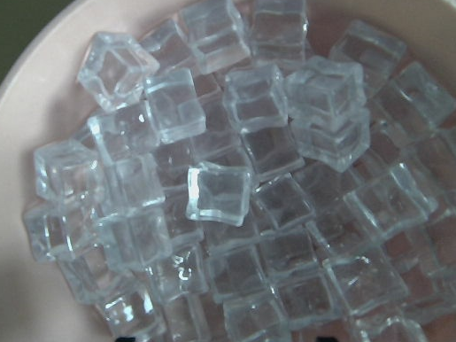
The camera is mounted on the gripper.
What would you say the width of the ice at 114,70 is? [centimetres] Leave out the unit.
2.7

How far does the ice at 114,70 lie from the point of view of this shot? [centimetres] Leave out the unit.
16.2

